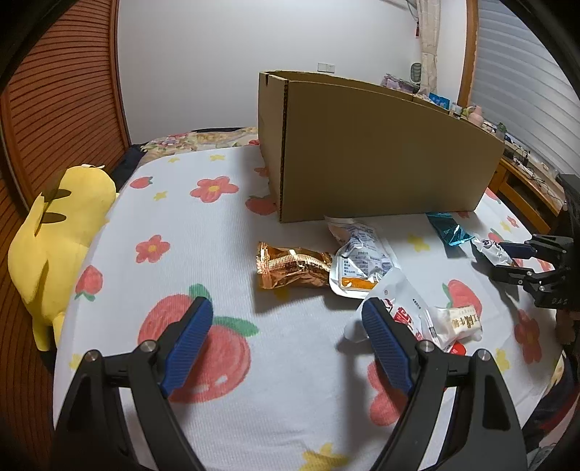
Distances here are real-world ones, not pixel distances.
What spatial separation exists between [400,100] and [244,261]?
0.568 feet

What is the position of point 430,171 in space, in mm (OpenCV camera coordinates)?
(143, -69, 185)

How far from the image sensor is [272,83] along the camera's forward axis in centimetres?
16.2

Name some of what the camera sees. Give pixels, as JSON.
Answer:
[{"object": "yellow plush", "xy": [61, 232]}]

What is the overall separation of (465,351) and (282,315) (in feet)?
0.47

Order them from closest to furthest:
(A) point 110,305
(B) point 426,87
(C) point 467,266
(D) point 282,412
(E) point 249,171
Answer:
(D) point 282,412 → (A) point 110,305 → (C) point 467,266 → (E) point 249,171 → (B) point 426,87

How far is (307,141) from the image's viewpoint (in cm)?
14.8

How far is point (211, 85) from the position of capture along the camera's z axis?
58.34 inches

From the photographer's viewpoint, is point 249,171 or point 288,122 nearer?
point 288,122

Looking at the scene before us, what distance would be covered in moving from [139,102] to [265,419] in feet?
7.38

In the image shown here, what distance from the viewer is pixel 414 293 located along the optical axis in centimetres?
14.0

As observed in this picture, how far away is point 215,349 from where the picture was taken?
0.385 feet

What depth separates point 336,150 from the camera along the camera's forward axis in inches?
6.15

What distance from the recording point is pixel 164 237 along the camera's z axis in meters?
0.18

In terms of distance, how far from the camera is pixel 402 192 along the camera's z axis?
7.88 inches

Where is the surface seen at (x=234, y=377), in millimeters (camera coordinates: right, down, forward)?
(-30, 78, 106)

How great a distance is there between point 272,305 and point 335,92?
148 mm

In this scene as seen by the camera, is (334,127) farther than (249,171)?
No
